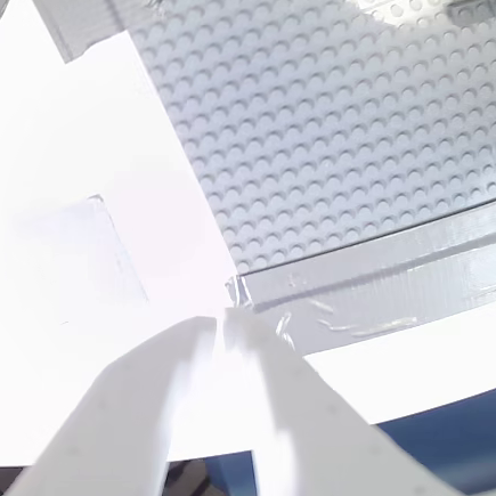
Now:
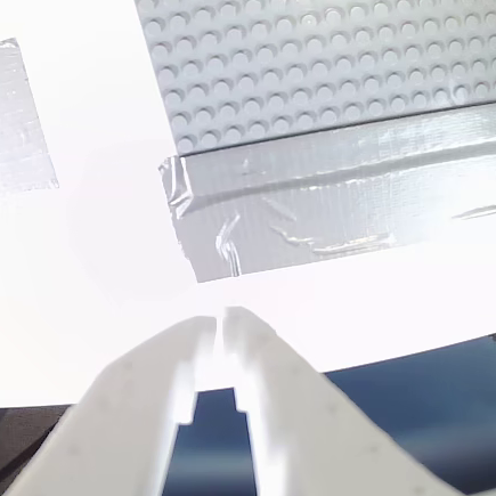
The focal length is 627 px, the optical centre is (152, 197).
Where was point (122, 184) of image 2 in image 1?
[197, 298]
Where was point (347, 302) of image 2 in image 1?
[384, 371]
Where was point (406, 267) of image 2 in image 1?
[430, 340]
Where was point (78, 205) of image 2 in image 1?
[164, 315]
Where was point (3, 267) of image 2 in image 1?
[109, 362]
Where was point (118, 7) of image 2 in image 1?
[178, 166]
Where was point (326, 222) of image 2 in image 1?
[360, 313]
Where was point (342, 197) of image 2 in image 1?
[371, 293]
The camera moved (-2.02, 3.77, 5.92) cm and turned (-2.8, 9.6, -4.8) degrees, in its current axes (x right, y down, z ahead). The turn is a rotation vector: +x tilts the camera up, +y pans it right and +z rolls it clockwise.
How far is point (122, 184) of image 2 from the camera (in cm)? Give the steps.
Same point in image 1: (197, 298)
Lens distortion: small
Without the rotation = (197, 298) rotated by (2.8, -9.6, 4.8) degrees = (85, 266)
Shift in y = 266 − 184 = 82 px
Pixels from centre = 266 − 197 = 69 px
Depth = (focal length × move down − pixels from centre × move ahead) ÷ shift = (627 × 3.77 − 69 × 5.92) ÷ 82 = (2363.79 − 408.48) ÷ 82 = 1955.31 ÷ 82 = 23.8 cm
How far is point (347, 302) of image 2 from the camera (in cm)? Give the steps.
Same point in image 1: (384, 371)
Lens distortion: too large to triangulate
Depth by eye ≈ 24.6 cm
